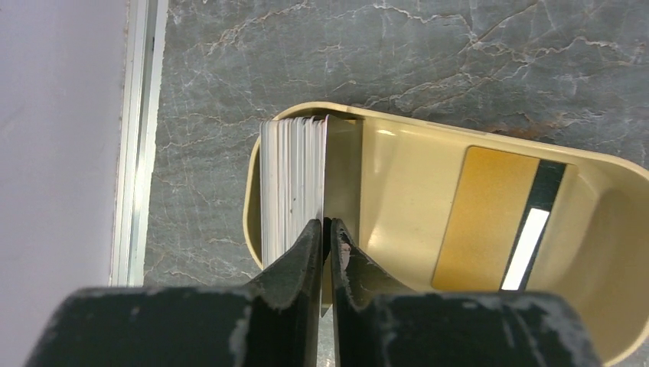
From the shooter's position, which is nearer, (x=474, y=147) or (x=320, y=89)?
(x=474, y=147)

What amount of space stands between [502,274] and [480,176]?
0.187 feet

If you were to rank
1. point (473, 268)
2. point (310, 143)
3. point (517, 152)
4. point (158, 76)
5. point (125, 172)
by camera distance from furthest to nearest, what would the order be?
point (125, 172), point (158, 76), point (473, 268), point (517, 152), point (310, 143)

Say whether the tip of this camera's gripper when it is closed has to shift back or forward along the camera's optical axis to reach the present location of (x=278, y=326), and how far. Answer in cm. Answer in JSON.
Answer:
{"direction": "back", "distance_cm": 10.7}

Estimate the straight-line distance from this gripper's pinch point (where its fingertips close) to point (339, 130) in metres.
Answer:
0.044

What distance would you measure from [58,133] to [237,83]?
15.1 centimetres

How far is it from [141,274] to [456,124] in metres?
0.263

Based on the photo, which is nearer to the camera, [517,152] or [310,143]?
[310,143]

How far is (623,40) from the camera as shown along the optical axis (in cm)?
15.4

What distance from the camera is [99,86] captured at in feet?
0.859

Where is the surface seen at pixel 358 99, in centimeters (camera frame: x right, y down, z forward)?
(1.7, -5.0, 19.3)

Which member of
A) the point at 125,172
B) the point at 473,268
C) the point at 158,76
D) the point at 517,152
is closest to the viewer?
the point at 517,152

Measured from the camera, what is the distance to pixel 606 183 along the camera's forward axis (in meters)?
0.156

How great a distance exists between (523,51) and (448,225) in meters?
0.098

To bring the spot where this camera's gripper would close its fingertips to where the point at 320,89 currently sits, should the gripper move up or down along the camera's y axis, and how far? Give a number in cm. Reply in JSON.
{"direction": "up", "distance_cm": 7.6}

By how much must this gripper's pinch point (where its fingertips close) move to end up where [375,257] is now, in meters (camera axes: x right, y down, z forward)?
(0.030, 0.026, 0.055)

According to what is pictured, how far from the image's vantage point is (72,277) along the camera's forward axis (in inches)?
11.38

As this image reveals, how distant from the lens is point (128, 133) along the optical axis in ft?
0.913

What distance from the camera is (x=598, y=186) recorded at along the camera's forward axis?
15.9 cm

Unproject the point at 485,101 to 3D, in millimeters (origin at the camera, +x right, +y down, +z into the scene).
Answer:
(83, -44, 175)

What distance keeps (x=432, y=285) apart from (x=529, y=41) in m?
0.141

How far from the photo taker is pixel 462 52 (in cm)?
17.3

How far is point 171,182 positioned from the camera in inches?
9.55

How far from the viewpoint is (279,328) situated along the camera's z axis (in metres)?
0.043

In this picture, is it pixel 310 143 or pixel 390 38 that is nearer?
pixel 310 143

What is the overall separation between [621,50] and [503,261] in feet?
0.381

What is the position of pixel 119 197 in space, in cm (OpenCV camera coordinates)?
(-19.0, 1.2, 29.7)
